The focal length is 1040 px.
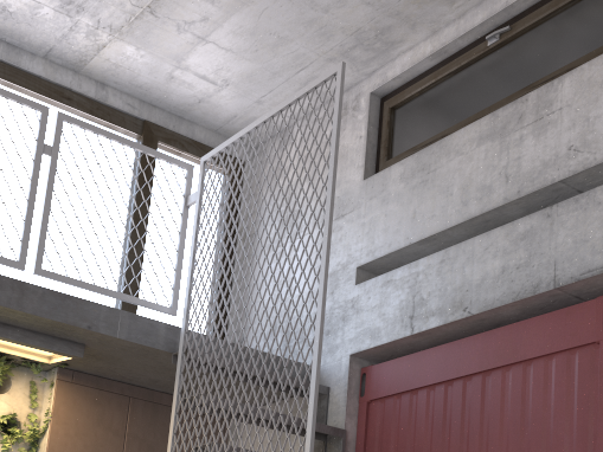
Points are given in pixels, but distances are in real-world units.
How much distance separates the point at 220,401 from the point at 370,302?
131 cm

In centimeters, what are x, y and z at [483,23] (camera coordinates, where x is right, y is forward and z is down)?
(103, 613, -111)

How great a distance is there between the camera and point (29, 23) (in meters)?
6.83

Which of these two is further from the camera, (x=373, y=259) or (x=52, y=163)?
(x=373, y=259)

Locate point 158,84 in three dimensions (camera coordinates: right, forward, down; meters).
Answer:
(-0.94, 7.31, -0.91)

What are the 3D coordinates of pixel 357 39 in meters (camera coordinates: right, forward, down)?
(0.34, 6.62, -1.09)

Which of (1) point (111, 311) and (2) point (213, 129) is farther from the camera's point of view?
(2) point (213, 129)

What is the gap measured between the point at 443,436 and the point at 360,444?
0.69 meters

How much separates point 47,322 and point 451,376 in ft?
7.08

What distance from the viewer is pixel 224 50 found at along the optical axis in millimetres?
6872

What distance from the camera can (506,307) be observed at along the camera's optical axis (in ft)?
17.1

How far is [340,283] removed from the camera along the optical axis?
255 inches

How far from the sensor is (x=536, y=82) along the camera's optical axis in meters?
5.67

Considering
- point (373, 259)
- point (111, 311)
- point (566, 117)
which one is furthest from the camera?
point (373, 259)

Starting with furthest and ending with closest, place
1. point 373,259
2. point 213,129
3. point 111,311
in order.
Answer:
point 213,129 → point 373,259 → point 111,311

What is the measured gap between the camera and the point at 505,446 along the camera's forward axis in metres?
5.03

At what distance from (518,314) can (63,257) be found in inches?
120

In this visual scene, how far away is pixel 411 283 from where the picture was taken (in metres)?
5.88

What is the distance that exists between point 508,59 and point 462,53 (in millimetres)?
421

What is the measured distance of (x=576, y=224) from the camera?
4965mm

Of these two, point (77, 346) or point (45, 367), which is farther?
point (45, 367)

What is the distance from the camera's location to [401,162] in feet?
20.8

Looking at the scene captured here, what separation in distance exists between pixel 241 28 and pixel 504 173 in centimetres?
200
